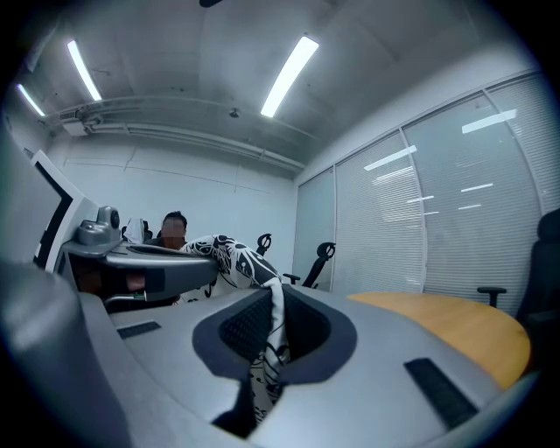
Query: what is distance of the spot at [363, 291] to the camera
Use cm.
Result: 120.2 centimeters
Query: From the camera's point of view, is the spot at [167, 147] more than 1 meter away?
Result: yes
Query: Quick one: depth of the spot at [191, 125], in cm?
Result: 210.4 centimeters
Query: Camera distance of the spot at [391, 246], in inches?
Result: 40.8 inches
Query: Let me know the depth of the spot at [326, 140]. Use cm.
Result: 213.4 centimeters
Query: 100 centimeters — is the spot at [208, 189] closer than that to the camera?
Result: no
